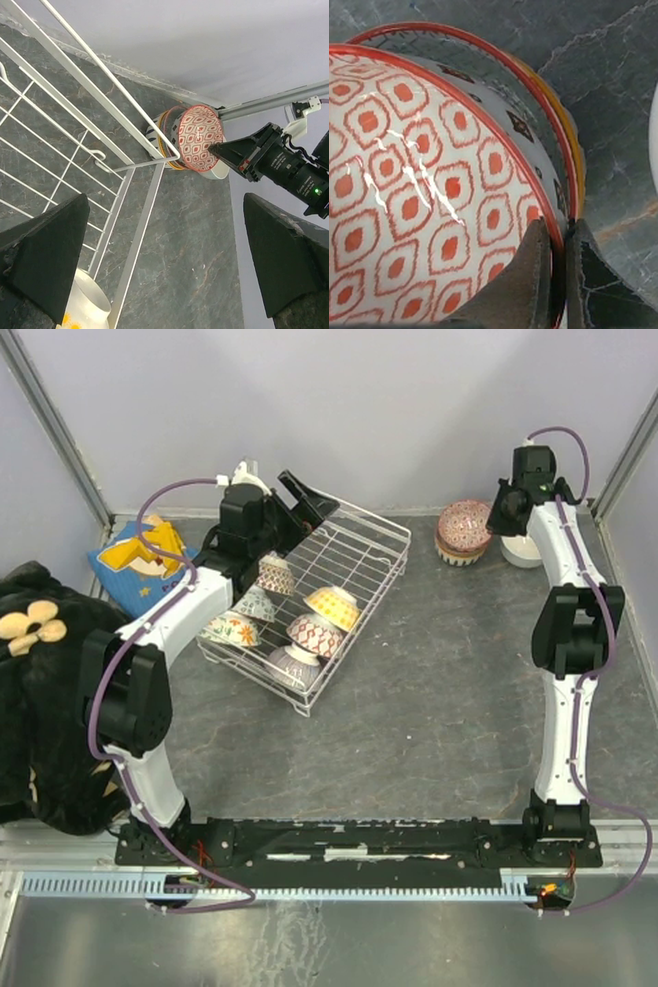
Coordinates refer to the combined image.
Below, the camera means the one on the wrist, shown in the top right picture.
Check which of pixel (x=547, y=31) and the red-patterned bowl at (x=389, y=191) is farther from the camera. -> Pixel (x=547, y=31).
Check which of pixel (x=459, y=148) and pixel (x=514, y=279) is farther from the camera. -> Pixel (x=459, y=148).
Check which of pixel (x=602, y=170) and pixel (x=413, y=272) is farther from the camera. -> Pixel (x=602, y=170).
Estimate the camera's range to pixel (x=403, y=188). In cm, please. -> 17.7 centimetres.
